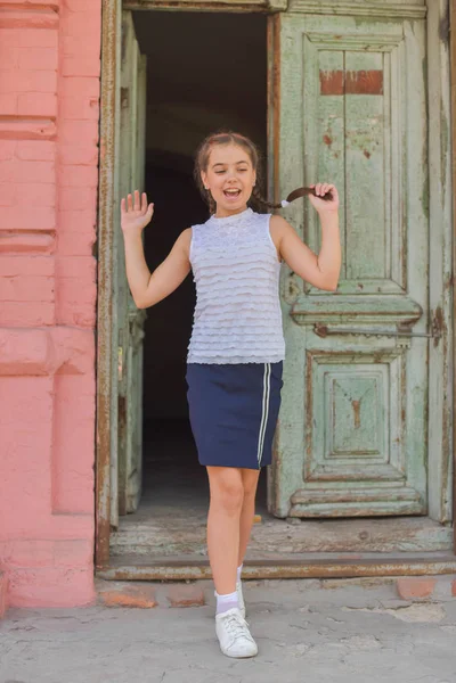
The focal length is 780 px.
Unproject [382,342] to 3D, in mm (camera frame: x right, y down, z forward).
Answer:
(744, 3, 3758)

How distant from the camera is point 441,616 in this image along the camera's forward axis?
125 inches

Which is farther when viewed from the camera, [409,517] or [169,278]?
[409,517]

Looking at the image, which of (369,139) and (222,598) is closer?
(222,598)

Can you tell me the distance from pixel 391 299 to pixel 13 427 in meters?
1.84

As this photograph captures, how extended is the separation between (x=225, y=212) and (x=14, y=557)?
1.65 meters

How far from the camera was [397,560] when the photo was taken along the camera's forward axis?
348 centimetres

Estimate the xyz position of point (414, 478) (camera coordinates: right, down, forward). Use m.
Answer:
(0.90, 0.66, 3.76)

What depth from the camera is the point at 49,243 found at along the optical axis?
330cm

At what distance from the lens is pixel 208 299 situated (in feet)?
9.38

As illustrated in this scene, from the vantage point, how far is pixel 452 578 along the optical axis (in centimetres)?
342

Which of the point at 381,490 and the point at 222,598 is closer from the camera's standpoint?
the point at 222,598

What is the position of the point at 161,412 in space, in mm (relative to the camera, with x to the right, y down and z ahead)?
(-887, 948, 10383)

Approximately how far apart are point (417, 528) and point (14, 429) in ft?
6.18

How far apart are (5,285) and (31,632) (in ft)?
4.57

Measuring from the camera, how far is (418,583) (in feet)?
11.0

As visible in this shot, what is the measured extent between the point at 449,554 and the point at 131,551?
1.45m

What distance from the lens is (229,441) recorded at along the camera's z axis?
2783mm

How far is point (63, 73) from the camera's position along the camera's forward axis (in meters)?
3.36

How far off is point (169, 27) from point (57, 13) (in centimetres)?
279

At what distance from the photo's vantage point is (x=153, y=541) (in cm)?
357
